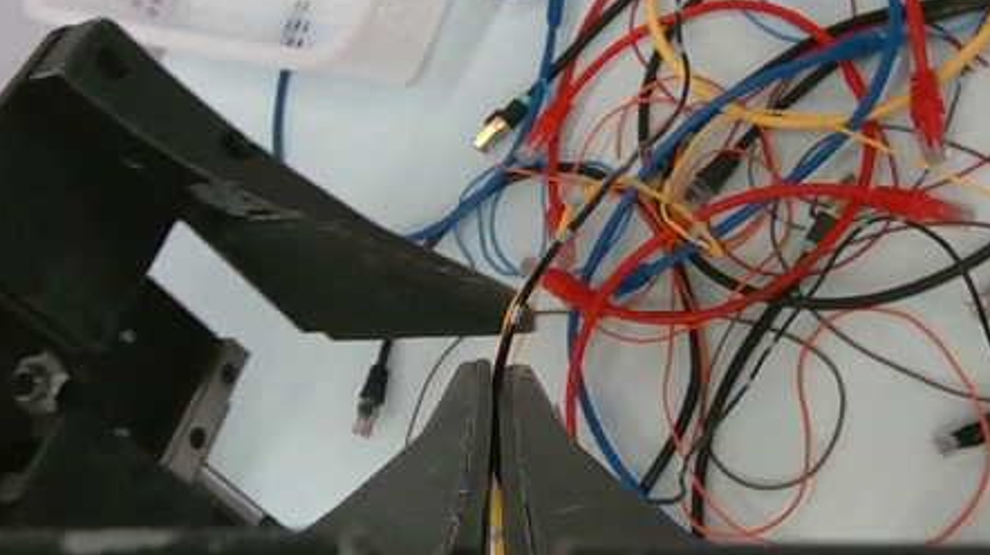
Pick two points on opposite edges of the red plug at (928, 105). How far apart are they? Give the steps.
Real size ≈ 4.1 cm
Opposite edges: (928, 70), (928, 160)
Apparent size = 160 - 70 = 90 px
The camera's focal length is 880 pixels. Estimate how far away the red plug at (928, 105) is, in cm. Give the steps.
Depth = focal length · real size / apparent size = 880 · 4.1 / 90 = 40.1 cm
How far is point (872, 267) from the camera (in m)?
0.41
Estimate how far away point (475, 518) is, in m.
0.08
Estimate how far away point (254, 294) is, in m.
0.60
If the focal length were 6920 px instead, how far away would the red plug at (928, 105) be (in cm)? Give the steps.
Depth = focal length · real size / apparent size = 6920 · 4.1 / 90 = 315.2 cm
